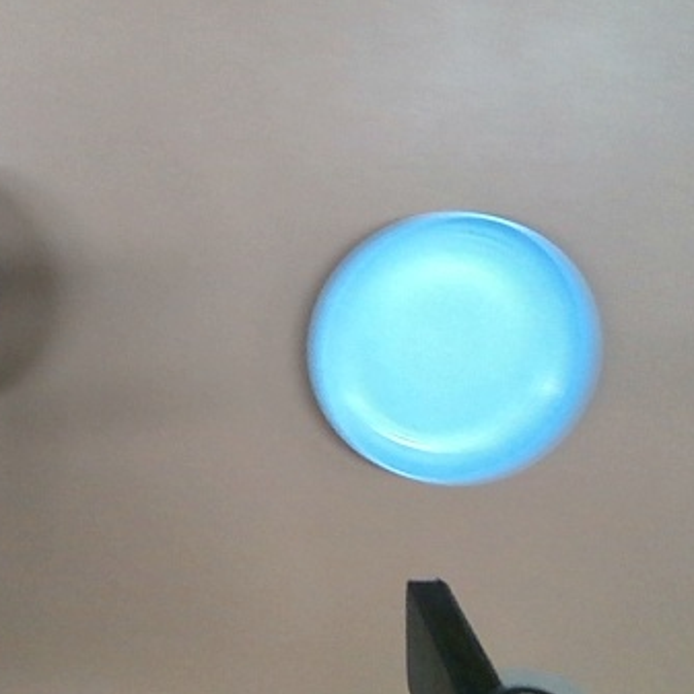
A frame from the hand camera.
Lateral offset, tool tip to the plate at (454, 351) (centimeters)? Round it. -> right 17 centimeters
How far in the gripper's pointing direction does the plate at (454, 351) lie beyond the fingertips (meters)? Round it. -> approx. 0.41 meters
